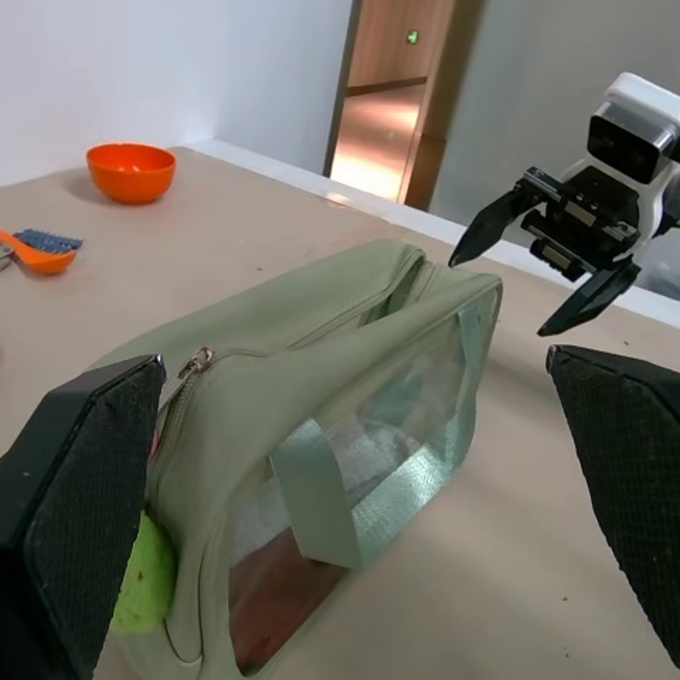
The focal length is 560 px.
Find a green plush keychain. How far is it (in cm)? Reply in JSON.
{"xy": [146, 594], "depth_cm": 16.8}
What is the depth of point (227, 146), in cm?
94.0
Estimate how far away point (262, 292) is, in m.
0.261
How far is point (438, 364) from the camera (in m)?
0.297
